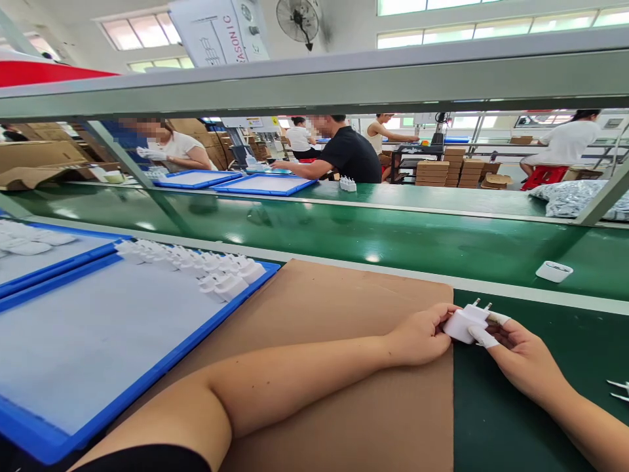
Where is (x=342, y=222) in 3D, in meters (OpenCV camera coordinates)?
(0.218, -0.143, 1.585)

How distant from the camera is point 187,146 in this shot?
1.741 m

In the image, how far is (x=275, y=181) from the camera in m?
1.312

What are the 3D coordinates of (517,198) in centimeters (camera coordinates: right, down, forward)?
(86.0, -22.2, 68.6)

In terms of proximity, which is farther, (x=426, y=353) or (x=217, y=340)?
(x=217, y=340)

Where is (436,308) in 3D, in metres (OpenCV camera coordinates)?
(0.177, 0.144, 0.265)

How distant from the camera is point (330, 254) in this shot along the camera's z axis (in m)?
1.944

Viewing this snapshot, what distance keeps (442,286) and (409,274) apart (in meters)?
0.077

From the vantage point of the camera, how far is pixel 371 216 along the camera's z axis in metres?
1.382

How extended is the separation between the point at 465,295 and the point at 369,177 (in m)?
0.946

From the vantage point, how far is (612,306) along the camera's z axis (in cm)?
23.3

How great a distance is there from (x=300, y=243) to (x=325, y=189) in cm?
106.7

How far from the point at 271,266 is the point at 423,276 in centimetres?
34.0

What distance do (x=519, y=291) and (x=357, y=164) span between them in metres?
0.987

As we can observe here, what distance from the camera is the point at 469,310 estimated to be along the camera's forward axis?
0.252m

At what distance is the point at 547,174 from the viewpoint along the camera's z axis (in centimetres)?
198.8

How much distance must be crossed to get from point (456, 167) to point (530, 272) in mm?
2568

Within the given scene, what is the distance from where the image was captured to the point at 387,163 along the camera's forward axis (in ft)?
9.169

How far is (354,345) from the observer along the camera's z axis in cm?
26.5
